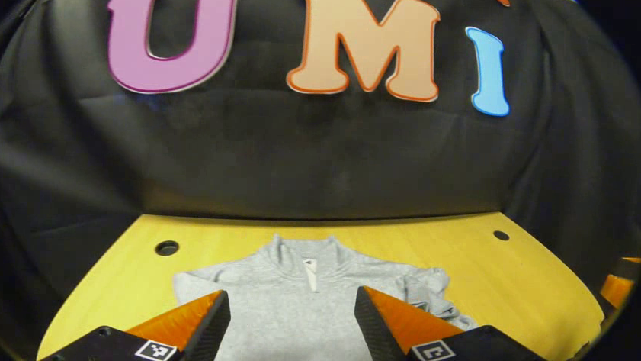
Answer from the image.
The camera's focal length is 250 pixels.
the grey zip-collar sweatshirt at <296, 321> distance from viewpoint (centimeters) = 27
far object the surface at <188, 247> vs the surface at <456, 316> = surface at <188, 247>
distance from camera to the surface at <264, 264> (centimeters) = 38
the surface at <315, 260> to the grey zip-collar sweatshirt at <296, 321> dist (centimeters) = 14
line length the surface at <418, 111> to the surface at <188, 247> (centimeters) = 56
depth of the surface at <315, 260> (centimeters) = 40
